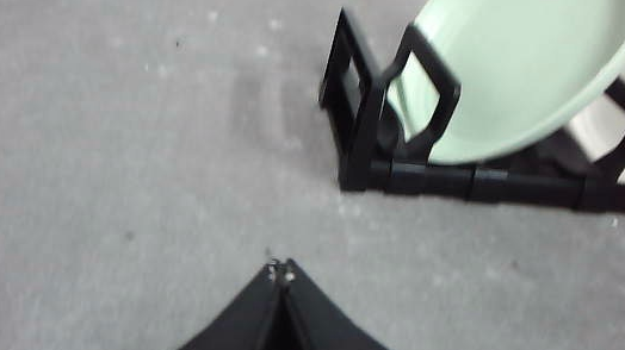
Please give the horizontal and the vertical move that line up the jaws with the pale green plate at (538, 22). Give it in cm.
Answer:
right: 17.0, then up: 3.7
The gripper needs to line up with the rack at (549, 173); what side-to-side move does that take in cm?
Answer:
right: 18.9
What forward advance puts the fingertips level with the rack at (549, 173) in cm? Number only.
Answer:
24.3
